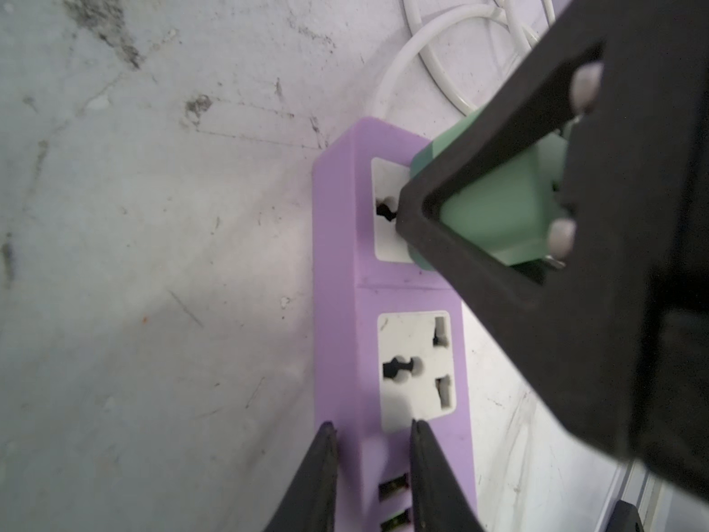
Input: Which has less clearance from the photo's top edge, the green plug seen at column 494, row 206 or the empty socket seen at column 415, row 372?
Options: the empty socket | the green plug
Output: the green plug
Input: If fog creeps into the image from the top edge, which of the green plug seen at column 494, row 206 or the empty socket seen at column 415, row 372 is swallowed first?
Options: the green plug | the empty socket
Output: the green plug
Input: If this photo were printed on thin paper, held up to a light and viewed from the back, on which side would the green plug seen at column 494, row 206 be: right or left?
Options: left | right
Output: left
